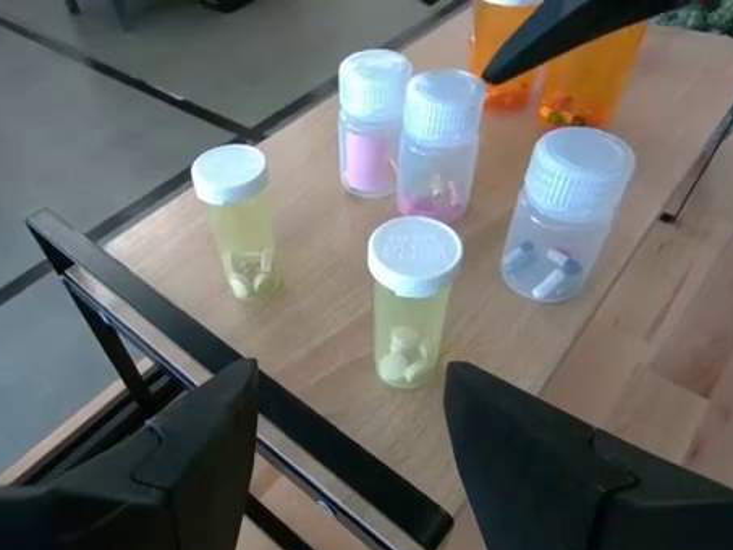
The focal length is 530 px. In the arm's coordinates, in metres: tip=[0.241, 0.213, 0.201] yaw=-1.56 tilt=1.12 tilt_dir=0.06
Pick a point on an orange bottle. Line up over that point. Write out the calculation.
Orange bottle: at (586, 75)
Where the gripper would land: (365, 468)
Gap right in the picture ≈ 0.127 m
Gap up in the picture ≈ 0.207 m
Picture right, in the arm's axes = (cos(yaw), sin(yaw)) = (cos(-1.56), sin(-1.56)) = (0.011, -1.000)
Picture up, in the arm's axes = (-sin(yaw), cos(yaw)) = (1.000, 0.011)
Move = gap right × picture right + gap up × picture up = 0.127 × (0.011, -1.000) + 0.207 × (1.000, 0.011) = (0.208, -0.125) m
Goal = tip + move = (0.241, 0.213) + (0.208, -0.125) = (0.449, 0.088) m
Distance to move = √(0.208² + (-0.125)²) = 0.243 m
Lined up to begin with (within 0.02 m)? 0.243 ≥ 0.02, so no
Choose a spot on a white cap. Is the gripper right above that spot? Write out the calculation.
White cap: at (413, 245)
Where the gripper would land: (365, 468)
Gap right in the picture ≈ 0.018 m
Gap up in the picture ≈ 0.053 m
Picture right, in the arm's axes = (cos(yaw), sin(yaw)) = (cos(-1.56), sin(-1.56)) = (0.011, -1.000)
Picture up, in the arm's axes = (-sin(yaw), cos(yaw)) = (1.000, 0.011)
Move = gap right × picture right + gap up × picture up = 0.018 × (0.011, -1.000) + 0.053 × (1.000, 0.011) = (0.053, -0.017) m
Goal = tip + move = (0.241, 0.213) + (0.053, -0.017) = (0.294, 0.196) m
Distance to move = √(0.053² + (-0.017)²) = 0.056 m
Lined up (within 0.02 m)? 0.056 ≥ 0.02, so no
